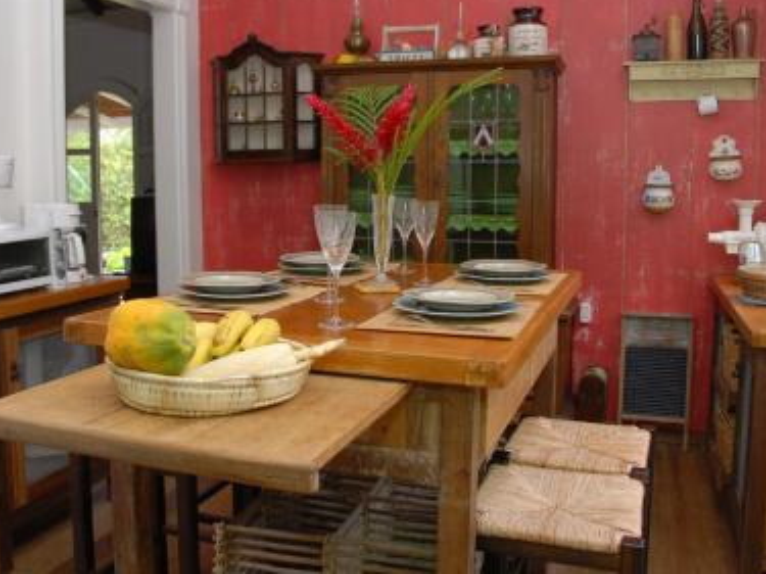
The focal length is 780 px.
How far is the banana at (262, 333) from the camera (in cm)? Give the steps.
Opposite edges: (238, 344), (281, 333)
Real span ≈ 7.4 cm
Span in the image = √((281 - 238)² + (344 - 333)²) = 44 px
Distance = focal length · real span / span in the image = 780 · 7.4 / 44 = 131.2 cm
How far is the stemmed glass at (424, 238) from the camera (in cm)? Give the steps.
Opposite edges: (425, 199), (425, 284)
Real span ≈ 24.2 cm
Span in the image = 284 - 199 = 85 px
Distance = focal length · real span / span in the image = 780 · 24.2 / 85 = 222.1 cm
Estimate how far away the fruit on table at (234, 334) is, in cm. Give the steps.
Opposite edges: (243, 310), (212, 358)
Real span ≈ 9.4 cm
Span in the image = √((243 - 212)² + (358 - 310)²) = 57 px
Distance = focal length · real span / span in the image = 780 · 9.4 / 57 = 128.6 cm
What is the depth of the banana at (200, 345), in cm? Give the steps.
Opposite edges: (202, 321), (191, 370)
Real span ≈ 8.0 cm
Span in the image = √((202 - 191)² + (370 - 321)²) = 50 px
Distance = focal length · real span / span in the image = 780 · 8.0 / 50 = 124.8 cm
